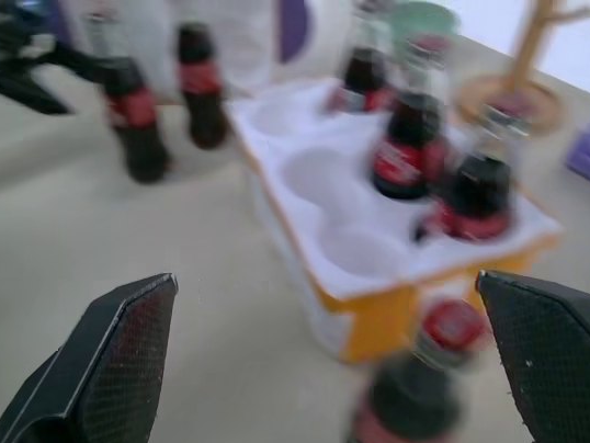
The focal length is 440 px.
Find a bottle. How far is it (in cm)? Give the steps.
Position in the image: (201, 87)
Endpoints: (189, 21), (212, 148)
Apparent size = sqrt((212 - 189)^2 + (148 - 21)^2) = 129 px
Physical size ≈ 14.2 cm
Depth = focal length * physical size / apparent size = 440 * 14.2 / 129 = 48.4 cm
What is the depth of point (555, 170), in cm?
50.2
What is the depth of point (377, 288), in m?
0.268
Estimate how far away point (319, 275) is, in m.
0.283
